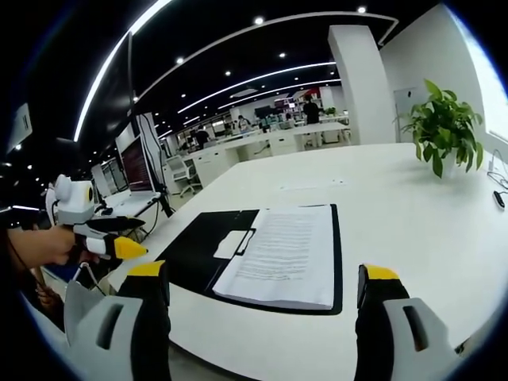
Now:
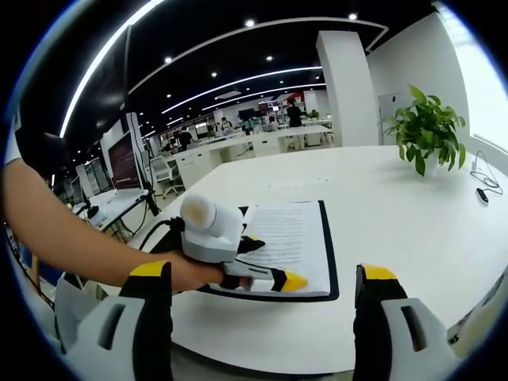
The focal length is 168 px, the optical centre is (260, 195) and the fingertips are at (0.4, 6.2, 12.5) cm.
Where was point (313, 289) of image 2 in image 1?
[317, 302]
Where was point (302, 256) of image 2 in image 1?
[309, 266]
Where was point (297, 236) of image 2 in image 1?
[305, 243]
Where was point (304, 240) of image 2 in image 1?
[312, 248]
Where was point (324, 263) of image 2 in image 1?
[330, 273]
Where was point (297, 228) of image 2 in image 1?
[306, 234]
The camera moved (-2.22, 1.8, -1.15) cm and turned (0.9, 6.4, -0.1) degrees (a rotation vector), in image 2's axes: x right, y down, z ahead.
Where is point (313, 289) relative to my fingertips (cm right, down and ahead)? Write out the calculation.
Match in image 1: (317, 302)
Lens distortion: too large to triangulate
Depth ≈ 22.2 cm
Right of the camera ≈ 8.3 cm
Down from the camera ≈ 14.8 cm
Offset = (right, down, depth) − fingertips = (8.3, 14.8, 22.2) − (0.4, 6.2, 12.5) = (7.9, 8.6, 9.7) cm
Between the fingers? no
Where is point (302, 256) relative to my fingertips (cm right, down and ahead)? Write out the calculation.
Match in image 1: (309, 266)
Lens distortion: too large to triangulate
Depth ≈ 29.4 cm
Right of the camera ≈ 7.9 cm
Down from the camera ≈ 11.6 cm
Offset = (right, down, depth) − fingertips = (7.9, 11.6, 29.4) − (0.4, 6.2, 12.5) = (7.5, 5.4, 16.9) cm
Between the fingers? no
